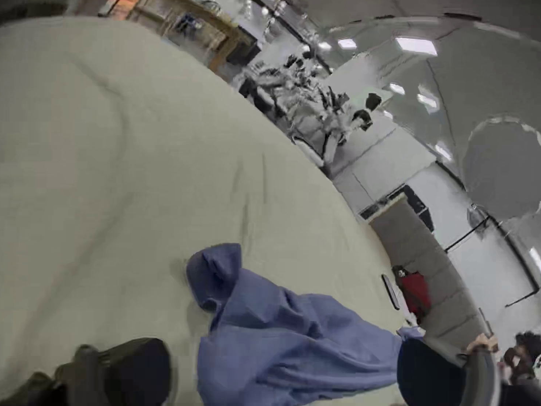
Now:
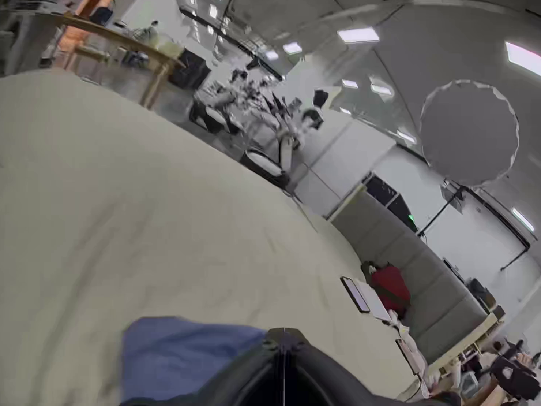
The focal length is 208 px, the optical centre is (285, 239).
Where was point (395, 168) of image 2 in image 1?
[427, 181]
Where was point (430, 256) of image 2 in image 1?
[453, 273]
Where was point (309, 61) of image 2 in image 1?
[362, 60]
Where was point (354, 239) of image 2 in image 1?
[389, 243]
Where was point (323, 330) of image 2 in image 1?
[378, 313]
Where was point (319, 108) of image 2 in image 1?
[371, 111]
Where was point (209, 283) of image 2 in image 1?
[319, 257]
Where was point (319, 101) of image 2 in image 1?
[371, 104]
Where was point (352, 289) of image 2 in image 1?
[389, 286]
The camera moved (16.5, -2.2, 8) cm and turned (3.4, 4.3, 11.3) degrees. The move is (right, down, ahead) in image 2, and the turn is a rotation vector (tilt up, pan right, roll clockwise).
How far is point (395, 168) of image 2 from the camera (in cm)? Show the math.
Same point in image 1: (427, 181)
Lens distortion: too large to triangulate
Depth by eye ≈ 711.5 cm
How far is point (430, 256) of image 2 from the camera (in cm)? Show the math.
Same point in image 1: (453, 273)
Lens distortion: too large to triangulate
Depth by eye ≈ 89.0 cm
